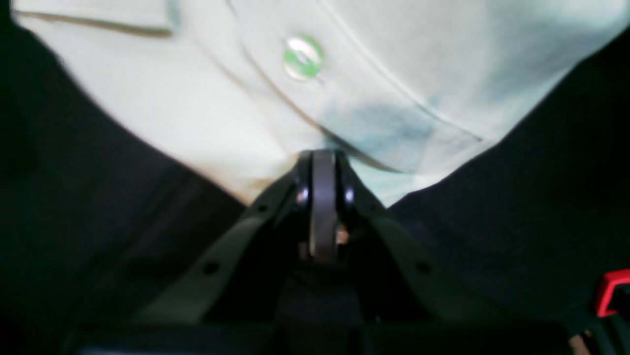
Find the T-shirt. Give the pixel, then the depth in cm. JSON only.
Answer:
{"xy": [206, 99], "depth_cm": 12.9}

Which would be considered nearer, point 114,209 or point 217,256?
point 217,256

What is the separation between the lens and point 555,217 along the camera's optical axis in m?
0.14

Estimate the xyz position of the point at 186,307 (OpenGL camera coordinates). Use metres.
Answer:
(-0.027, -0.026, -0.053)

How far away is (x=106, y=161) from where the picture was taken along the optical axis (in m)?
0.16

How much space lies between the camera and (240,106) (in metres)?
0.13

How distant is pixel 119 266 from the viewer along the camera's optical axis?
0.21 m

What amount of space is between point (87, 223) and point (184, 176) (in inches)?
4.15

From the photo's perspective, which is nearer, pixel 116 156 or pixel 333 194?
pixel 333 194

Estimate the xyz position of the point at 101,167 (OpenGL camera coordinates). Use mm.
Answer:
(-137, 8, -166)

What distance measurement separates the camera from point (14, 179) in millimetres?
193

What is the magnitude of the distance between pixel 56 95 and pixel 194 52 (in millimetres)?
98

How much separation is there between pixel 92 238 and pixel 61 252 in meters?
0.05

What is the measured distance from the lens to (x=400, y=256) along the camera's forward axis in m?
0.07

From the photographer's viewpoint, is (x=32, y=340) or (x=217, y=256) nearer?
(x=217, y=256)

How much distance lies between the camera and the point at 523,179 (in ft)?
0.43

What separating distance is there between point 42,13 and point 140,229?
0.422ft

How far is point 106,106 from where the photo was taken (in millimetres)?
142
